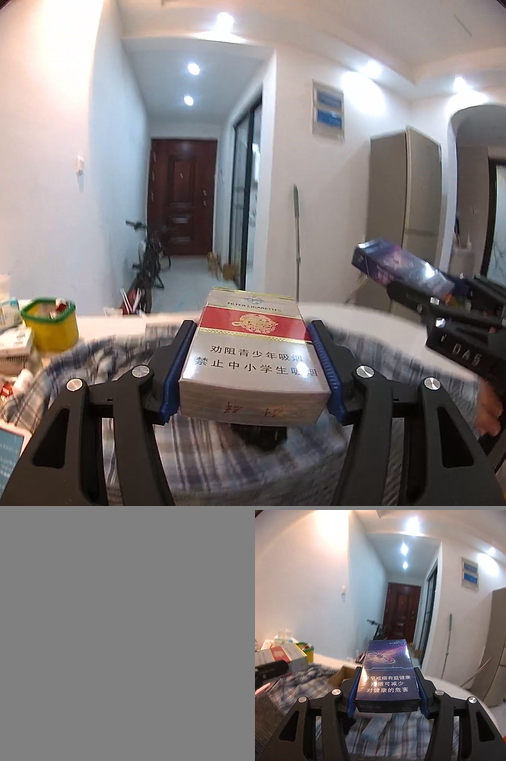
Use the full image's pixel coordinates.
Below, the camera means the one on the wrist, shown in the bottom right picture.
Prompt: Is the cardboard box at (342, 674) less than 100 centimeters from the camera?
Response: yes

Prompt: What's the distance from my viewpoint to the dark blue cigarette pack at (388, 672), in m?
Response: approximately 0.100 meters

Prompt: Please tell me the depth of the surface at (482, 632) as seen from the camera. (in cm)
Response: approximately 131.3 centimeters

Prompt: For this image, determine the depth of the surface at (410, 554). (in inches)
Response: approximately 85.1 inches

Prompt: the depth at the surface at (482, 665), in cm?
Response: approximately 129.4 centimeters

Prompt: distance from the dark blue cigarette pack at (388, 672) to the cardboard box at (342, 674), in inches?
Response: approximately 14.2 inches

